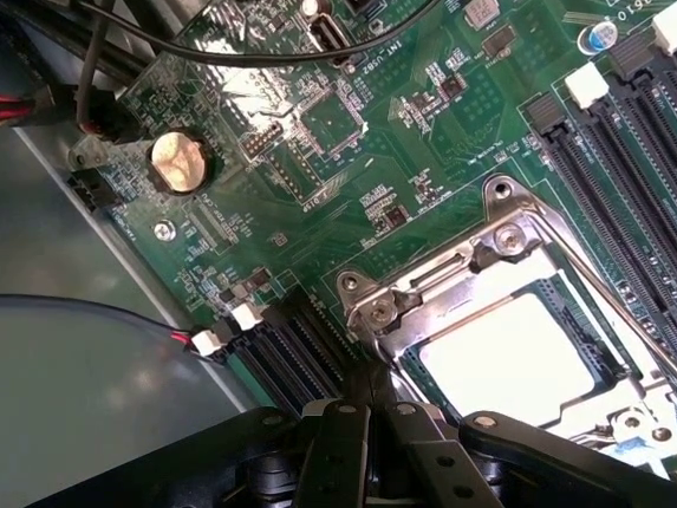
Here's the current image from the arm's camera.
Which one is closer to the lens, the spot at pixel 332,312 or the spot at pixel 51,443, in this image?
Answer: spot at pixel 51,443
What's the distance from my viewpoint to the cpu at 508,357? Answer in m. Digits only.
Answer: 0.146
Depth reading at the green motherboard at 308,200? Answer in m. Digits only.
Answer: 0.153
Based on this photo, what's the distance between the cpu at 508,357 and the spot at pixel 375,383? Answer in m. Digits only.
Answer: 0.044
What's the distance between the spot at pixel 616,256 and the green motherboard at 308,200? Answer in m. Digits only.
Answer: 0.093
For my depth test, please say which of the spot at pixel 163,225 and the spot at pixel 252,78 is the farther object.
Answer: spot at pixel 163,225
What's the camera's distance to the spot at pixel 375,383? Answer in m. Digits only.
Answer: 0.138
